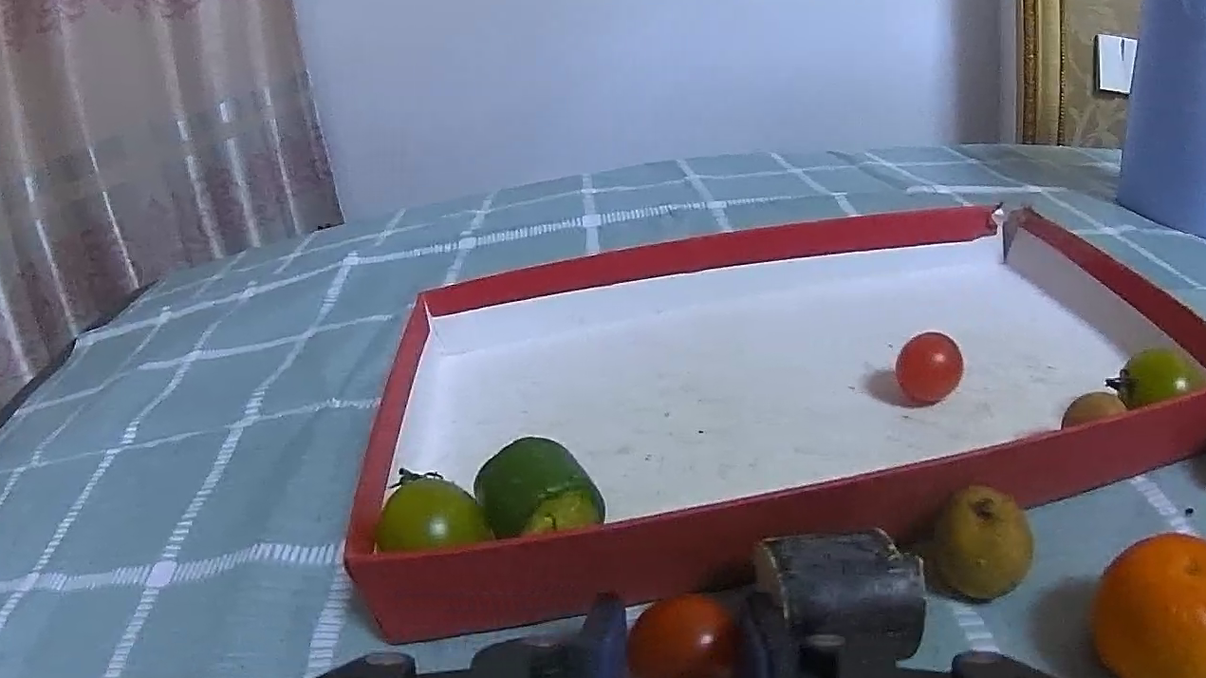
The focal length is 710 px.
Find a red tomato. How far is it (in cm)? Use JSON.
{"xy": [932, 362], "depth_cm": 24.4}
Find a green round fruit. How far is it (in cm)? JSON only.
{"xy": [426, 512], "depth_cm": 17.8}
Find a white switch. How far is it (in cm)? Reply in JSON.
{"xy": [1111, 49], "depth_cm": 78.9}
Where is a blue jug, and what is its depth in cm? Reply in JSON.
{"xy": [1201, 165], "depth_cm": 39.8}
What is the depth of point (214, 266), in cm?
56.7
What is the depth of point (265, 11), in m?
0.94
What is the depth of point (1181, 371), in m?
0.21
